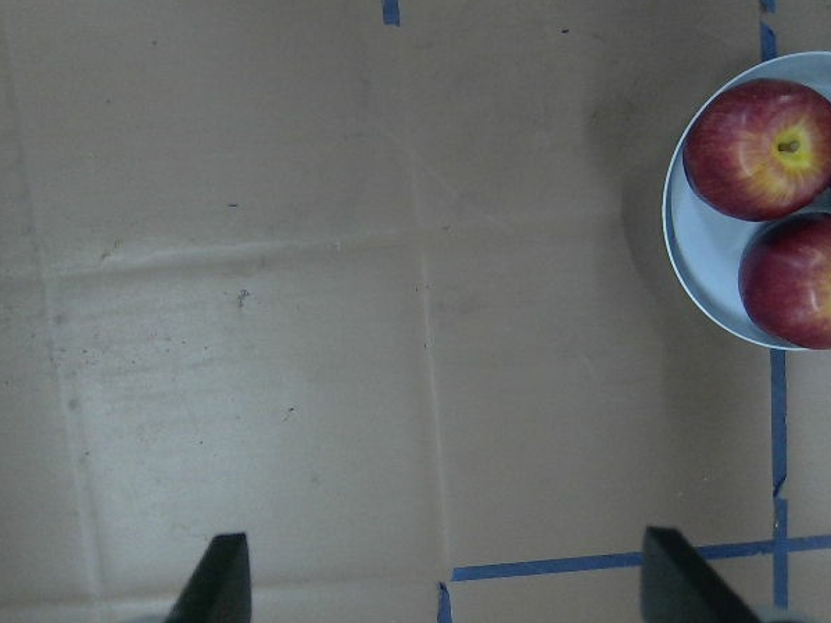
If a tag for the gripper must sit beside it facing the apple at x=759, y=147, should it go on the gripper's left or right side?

right

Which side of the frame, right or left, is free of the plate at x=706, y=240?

left

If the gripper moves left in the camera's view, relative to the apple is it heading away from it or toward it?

away from it

